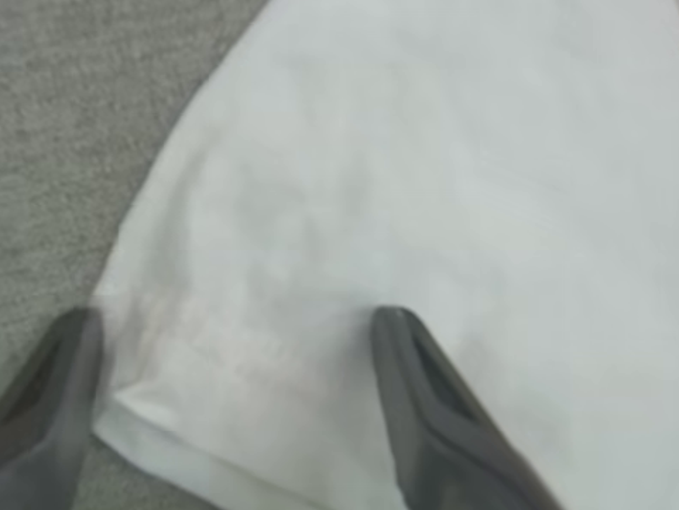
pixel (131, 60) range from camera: 9.3 cm
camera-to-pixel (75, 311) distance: 8.9 cm
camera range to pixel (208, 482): 9.7 cm
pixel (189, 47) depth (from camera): 9.6 cm
